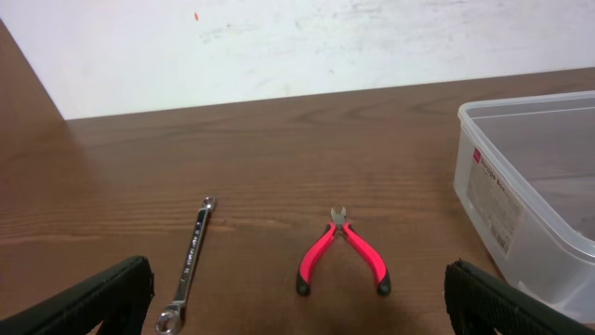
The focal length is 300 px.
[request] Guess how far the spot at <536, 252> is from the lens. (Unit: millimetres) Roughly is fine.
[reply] 209
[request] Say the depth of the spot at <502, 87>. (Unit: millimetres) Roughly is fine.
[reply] 535
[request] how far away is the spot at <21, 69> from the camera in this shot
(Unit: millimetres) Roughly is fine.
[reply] 561
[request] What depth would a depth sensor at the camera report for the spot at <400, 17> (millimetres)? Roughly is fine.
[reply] 512
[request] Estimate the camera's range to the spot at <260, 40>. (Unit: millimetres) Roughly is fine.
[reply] 541
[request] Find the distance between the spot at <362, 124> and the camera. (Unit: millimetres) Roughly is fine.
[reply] 486
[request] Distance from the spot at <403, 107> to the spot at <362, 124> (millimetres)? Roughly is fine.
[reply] 89
